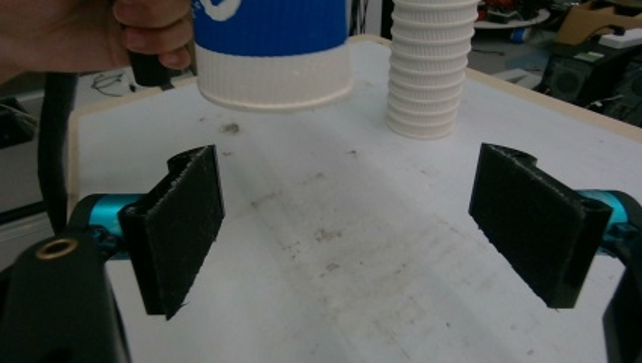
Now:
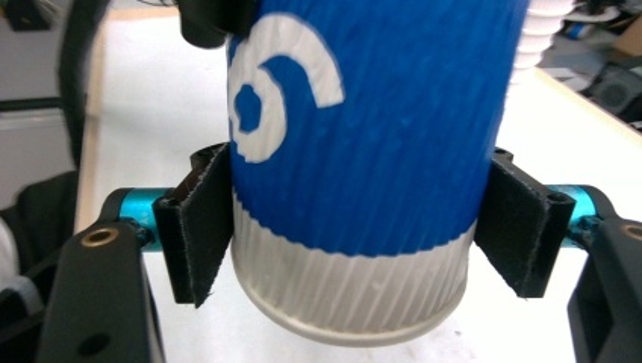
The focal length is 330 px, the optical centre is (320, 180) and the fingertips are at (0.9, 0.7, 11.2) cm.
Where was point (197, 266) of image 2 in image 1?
[168, 277]
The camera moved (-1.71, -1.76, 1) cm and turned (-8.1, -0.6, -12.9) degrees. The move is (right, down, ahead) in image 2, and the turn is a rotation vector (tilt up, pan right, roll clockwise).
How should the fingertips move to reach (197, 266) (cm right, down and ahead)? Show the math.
In image 1: (168, 277)
Lens distortion: small
Without the rotation = (168, 277) rotated by (8.1, 0.6, 12.9) degrees = (163, 194)
Parallax in y = 194 - 266 = -72 px
Pixels from centre = 194 - 180 = 14 px
Depth = (focal length * move down - pixels from centre * move ahead) / parallax = (330 * (-1.76) - 14 * 1) / (-72) = (-580.8 - 14) / (-72) = -594.8 / (-72) = 8.3 cm
Right of the camera = (x - centre x) * depth / focal length = (197 - 320) * 8.3 / 330 = -3.1 cm
Down from the camera = (y - centre y) * depth / focal length = (266 - 180) * 8.3 / 330 = 2.2 cm
From the fingertips = (right, down, depth) - fingertips = (-3.1, 2.2, 8.3) - (0.9, 0.7, 11.2) = (-4.0, 1.5, -2.9) cm
Would the fingertips close on that exact spot? maybe
